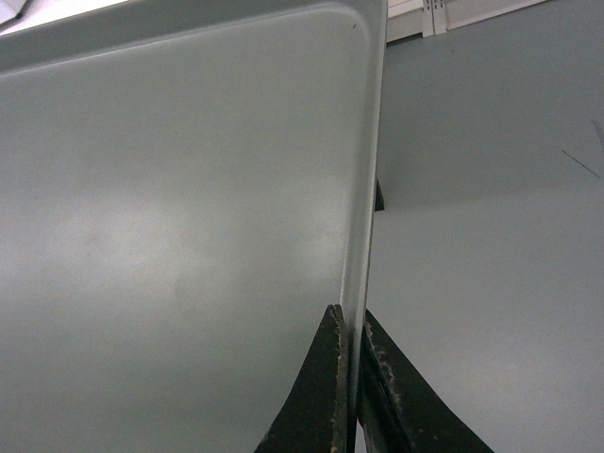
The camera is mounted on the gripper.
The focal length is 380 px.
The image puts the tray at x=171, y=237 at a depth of 13.2 centimetres.
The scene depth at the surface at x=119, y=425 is 11.6 centimetres.
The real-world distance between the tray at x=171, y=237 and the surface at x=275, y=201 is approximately 4.0 centimetres.
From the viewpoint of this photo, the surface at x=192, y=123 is 15.0 centimetres away.
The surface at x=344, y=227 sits 11.3 centimetres from the camera.
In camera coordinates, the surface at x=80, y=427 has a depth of 12.0 centimetres.
